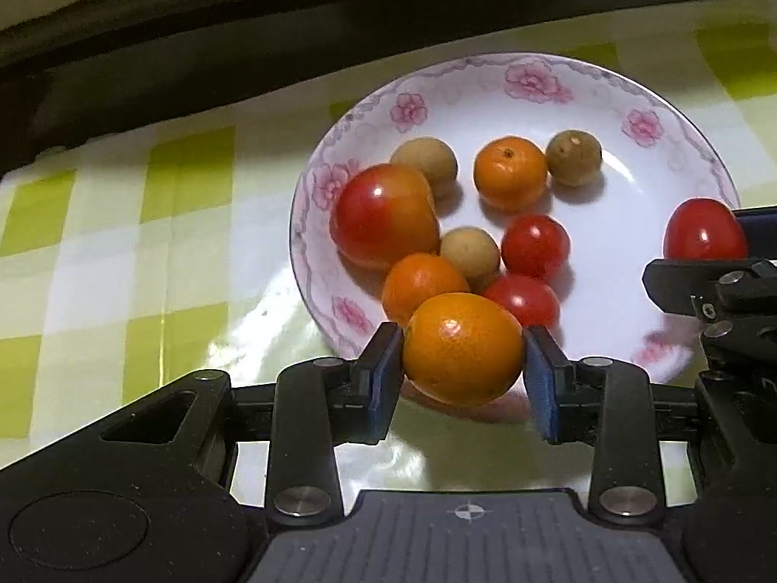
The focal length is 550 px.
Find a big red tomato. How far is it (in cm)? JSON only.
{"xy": [386, 215], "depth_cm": 20.3}
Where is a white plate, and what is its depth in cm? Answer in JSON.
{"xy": [656, 154], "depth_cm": 24.8}
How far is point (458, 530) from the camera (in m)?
0.06
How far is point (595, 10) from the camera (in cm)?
30.6
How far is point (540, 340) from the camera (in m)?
0.14
